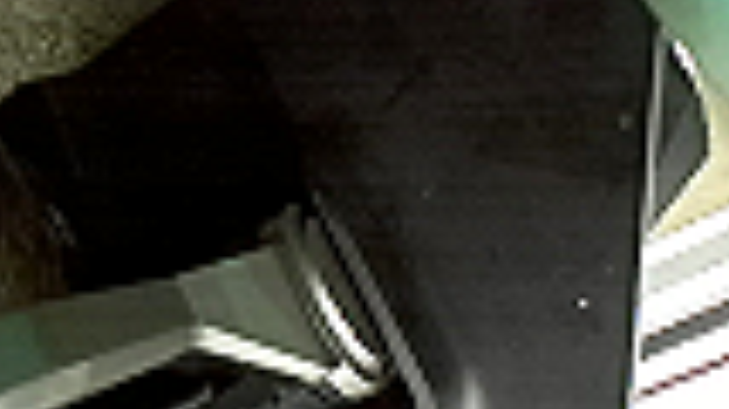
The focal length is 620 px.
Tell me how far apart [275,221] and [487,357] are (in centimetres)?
15.4

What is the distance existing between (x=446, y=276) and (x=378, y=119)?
11.7 centimetres

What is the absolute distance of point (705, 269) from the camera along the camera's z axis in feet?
2.094

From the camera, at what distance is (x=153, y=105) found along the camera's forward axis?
0.524 m

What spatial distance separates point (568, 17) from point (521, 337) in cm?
20.3

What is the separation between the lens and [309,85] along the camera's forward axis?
0.444 meters

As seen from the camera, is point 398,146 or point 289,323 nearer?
point 289,323

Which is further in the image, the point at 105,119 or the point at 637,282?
the point at 105,119

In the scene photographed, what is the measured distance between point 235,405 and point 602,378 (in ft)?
0.723

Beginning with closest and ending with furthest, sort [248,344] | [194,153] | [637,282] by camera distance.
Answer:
1. [248,344]
2. [637,282]
3. [194,153]

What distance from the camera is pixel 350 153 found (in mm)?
426

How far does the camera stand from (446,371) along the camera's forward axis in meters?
0.379

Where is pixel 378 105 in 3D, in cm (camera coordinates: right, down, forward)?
(0.9, -6.7, 42.7)

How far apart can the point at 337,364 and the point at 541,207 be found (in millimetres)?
161

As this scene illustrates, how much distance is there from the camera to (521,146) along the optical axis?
0.398 metres

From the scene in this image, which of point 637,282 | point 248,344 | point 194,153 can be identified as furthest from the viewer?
point 194,153

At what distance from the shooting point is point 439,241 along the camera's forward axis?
40.0 cm

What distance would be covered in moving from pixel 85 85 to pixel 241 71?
189 millimetres

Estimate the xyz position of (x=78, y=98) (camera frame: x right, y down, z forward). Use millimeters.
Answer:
(-266, -98, 567)

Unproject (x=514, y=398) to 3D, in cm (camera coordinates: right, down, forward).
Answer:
(9.1, 11.9, 37.4)

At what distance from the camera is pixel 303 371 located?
0.310 meters

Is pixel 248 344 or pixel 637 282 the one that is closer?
pixel 248 344

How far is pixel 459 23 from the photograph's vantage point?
1.381ft
